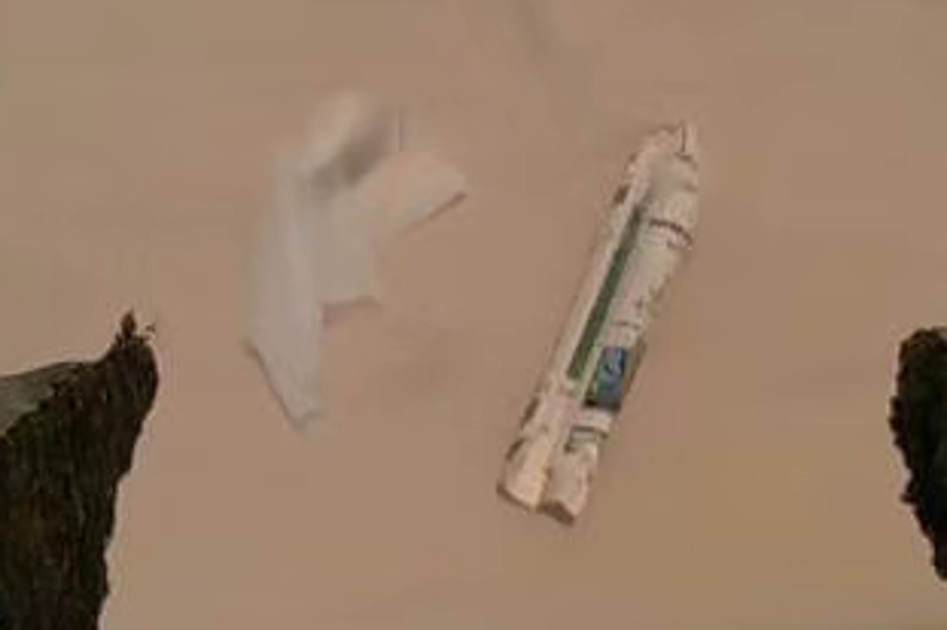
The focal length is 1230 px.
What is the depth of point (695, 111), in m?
0.448
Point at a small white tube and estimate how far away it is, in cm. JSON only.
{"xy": [604, 315], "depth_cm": 39.6}
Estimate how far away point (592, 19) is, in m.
0.481
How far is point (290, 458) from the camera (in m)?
0.392
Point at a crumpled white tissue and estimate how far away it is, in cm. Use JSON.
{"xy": [342, 220], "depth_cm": 43.2}
